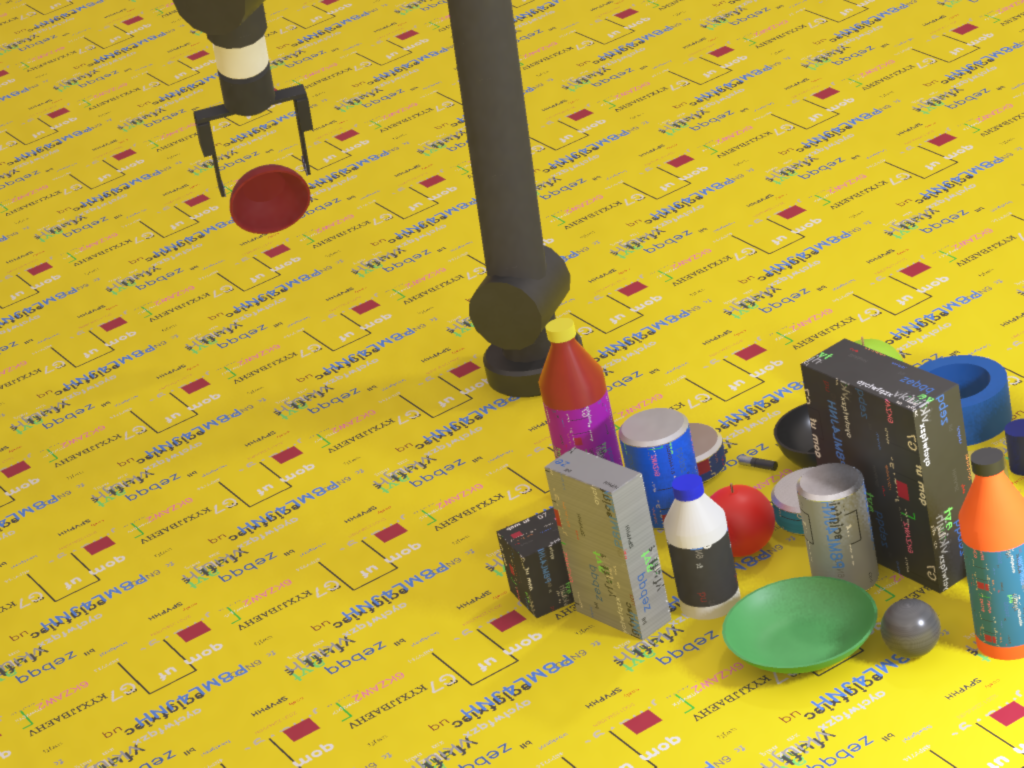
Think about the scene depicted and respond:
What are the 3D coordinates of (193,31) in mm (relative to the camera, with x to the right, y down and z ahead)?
(-509, -564, 4495)

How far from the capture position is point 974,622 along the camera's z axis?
264.9 cm

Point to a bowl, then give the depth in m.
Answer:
[800, 624], 2.747 m

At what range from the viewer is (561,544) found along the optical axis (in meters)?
2.831

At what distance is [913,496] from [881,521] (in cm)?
7.4

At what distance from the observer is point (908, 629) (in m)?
2.636

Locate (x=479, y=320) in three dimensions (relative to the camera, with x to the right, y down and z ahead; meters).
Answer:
(-0.037, -0.073, 3.226)

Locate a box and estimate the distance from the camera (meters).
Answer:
(896, 454), 2.705 meters

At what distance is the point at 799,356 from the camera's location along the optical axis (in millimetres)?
3210

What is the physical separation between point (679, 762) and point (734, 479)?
0.484 m

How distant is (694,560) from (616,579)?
0.079m

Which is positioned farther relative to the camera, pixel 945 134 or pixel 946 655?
pixel 945 134

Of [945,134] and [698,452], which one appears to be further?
[945,134]

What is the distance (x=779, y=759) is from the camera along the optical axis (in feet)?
8.454

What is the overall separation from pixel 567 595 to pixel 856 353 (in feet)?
1.264

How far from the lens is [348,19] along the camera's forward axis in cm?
440.6

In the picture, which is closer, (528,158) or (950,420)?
(950,420)

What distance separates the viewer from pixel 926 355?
315.6cm

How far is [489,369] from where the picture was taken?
3.263 meters
